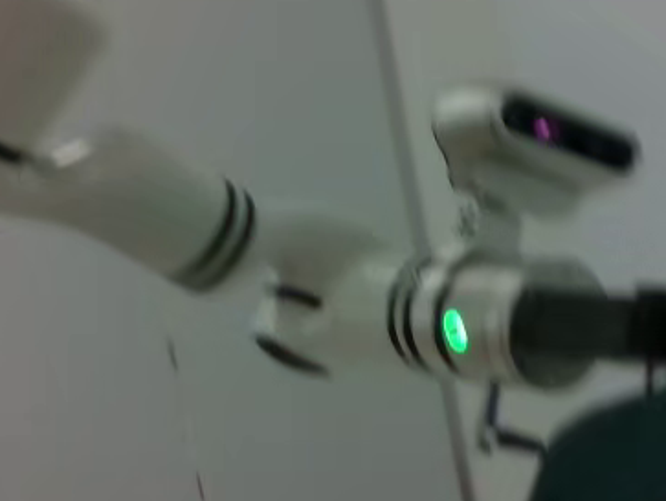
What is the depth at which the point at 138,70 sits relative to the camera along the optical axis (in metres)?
1.479

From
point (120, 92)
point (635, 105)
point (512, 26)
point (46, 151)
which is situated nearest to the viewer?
point (46, 151)

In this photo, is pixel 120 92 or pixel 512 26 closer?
pixel 512 26

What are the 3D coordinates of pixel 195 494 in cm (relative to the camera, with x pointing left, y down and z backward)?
(19.4, 34.4, -155.8)

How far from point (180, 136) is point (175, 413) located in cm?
38.2

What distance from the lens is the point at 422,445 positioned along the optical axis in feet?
5.243

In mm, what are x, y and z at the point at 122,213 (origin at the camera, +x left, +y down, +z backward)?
(95, -16, -512)

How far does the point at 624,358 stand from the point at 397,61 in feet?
3.755

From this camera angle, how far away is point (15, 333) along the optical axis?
1519mm

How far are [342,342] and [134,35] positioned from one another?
1.011 metres

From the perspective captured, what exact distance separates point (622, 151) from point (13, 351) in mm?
1165

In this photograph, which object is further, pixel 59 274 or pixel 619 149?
pixel 59 274

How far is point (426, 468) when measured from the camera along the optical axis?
1.600m

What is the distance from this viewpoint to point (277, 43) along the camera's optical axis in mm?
1506

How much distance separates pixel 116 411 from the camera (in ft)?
5.045

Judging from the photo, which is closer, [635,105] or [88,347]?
[635,105]

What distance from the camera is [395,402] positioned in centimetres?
159.2

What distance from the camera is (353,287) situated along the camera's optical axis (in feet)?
1.815

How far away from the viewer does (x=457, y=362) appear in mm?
485

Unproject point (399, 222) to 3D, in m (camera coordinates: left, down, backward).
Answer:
(-0.091, -0.038, -1.530)

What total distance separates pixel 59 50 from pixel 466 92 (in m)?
0.170

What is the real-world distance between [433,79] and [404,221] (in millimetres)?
222

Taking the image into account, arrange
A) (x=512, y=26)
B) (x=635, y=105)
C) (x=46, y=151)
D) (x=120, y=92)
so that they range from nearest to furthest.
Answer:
(x=46, y=151) < (x=635, y=105) < (x=512, y=26) < (x=120, y=92)
